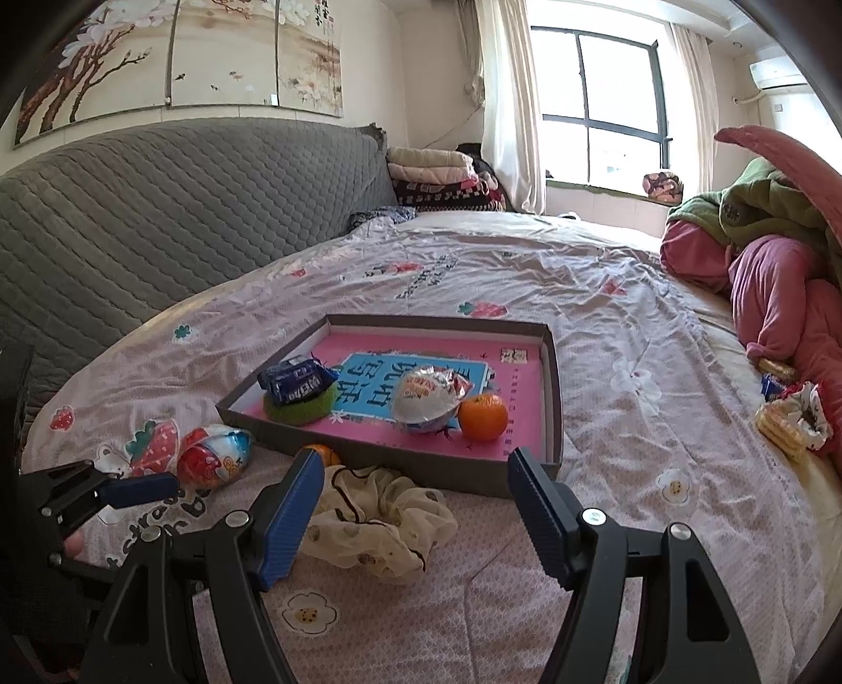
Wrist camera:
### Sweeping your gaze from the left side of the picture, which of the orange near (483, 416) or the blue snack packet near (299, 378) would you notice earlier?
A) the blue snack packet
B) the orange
A

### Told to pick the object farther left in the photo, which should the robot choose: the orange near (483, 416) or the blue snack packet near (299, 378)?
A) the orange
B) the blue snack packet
B

